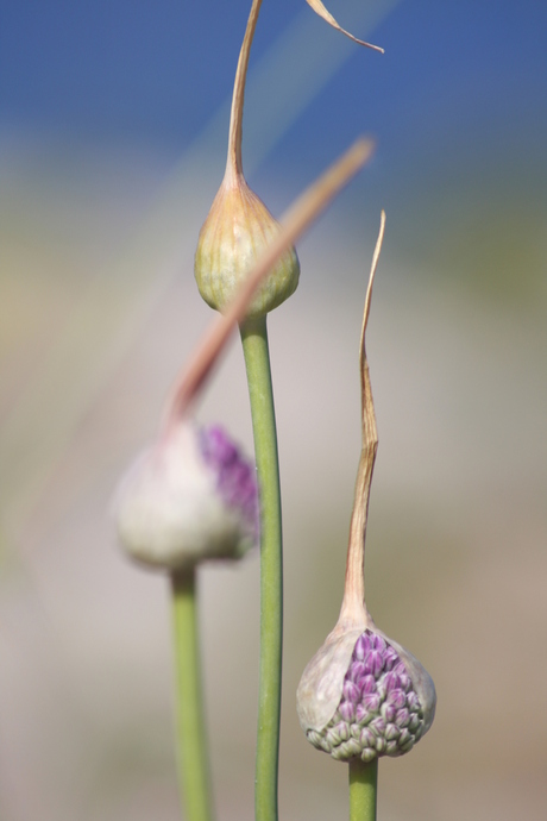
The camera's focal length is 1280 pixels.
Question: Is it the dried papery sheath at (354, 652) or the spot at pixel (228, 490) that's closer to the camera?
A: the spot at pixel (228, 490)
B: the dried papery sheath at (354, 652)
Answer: A

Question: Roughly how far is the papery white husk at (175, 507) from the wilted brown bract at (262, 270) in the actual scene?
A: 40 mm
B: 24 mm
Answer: A

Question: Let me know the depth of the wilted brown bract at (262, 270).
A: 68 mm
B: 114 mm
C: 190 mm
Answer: C

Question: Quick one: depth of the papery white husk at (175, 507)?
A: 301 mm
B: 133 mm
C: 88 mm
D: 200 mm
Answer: D

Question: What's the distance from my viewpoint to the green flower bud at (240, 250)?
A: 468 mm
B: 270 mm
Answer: B

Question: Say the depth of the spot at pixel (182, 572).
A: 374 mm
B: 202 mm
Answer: B

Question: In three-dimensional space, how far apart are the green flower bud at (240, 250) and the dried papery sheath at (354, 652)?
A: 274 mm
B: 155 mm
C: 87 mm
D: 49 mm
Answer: C

